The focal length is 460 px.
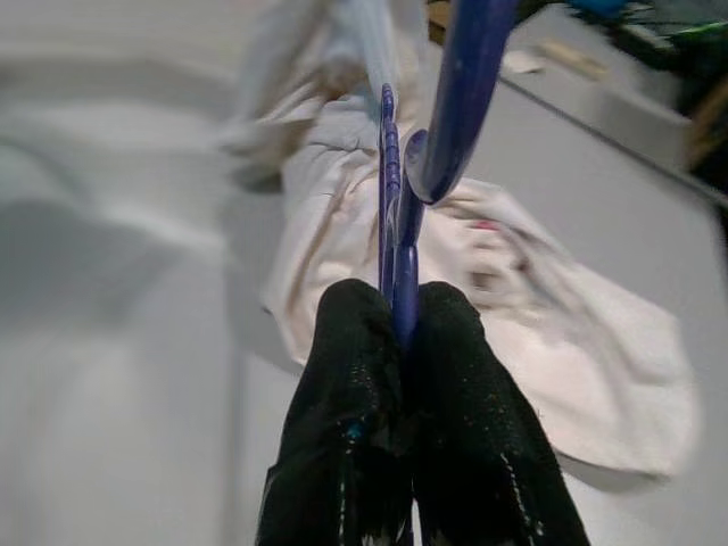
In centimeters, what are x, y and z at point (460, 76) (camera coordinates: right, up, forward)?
(1.1, 2.2, 5.3)

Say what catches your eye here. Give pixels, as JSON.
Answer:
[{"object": "thin blue plastic hanger", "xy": [439, 126]}]

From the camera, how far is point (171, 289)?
251 mm

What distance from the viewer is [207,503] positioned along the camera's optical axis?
0.192 meters

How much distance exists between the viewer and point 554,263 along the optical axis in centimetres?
32.9

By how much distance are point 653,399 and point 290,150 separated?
0.300 m

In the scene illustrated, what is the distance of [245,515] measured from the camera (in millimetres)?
194

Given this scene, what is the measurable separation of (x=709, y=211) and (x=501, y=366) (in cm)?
64.5

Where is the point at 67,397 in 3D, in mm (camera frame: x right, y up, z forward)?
(-129, -55, 201)

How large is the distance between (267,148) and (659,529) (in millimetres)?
324

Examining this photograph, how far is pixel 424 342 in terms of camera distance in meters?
0.076

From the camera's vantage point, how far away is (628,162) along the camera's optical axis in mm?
585

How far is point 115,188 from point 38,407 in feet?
0.468

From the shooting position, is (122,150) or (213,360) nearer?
(213,360)

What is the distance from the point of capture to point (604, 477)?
0.262 metres

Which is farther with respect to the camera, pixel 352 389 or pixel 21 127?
pixel 21 127

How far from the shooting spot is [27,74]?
0.326m

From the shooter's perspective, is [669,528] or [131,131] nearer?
[669,528]
